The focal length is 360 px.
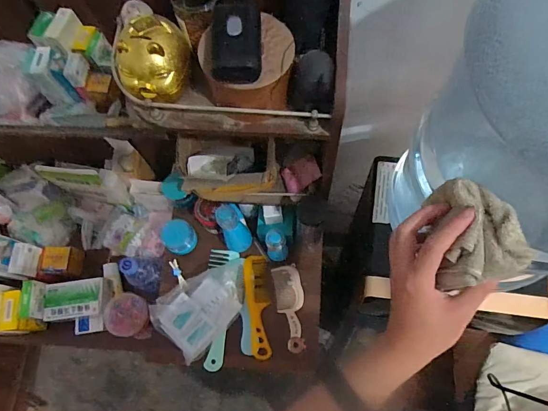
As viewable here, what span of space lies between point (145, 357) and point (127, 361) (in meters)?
0.078

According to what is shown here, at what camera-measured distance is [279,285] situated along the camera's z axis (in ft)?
2.340

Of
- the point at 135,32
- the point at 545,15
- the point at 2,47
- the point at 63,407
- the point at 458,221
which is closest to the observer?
the point at 545,15

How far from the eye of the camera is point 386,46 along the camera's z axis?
0.543m

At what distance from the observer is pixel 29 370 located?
54.41 inches

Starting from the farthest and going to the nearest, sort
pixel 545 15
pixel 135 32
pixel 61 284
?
pixel 61 284 → pixel 135 32 → pixel 545 15

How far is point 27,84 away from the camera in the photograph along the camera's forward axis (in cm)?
101.9

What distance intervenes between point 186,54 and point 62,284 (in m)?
0.662

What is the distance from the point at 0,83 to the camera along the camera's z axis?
97.2cm

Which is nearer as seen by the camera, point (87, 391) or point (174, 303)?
point (174, 303)

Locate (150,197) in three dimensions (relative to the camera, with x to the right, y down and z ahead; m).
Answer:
(-0.288, -0.014, 0.864)

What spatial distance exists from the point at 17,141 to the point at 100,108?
0.262 metres

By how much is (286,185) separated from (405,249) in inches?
13.22

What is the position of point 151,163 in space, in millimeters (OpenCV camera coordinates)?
(-279, -91, 851)

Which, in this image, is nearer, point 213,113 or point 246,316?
point 213,113

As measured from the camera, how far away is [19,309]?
777 mm

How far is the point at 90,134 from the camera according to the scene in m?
0.790

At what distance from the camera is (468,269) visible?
30.7 centimetres

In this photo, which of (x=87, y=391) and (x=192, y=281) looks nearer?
(x=192, y=281)

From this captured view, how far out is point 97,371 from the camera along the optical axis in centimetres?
141.9

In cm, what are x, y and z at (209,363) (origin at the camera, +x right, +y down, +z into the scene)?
(-12.2, 30.2, 66.2)

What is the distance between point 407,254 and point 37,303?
31.91 inches

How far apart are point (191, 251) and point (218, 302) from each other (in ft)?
0.415
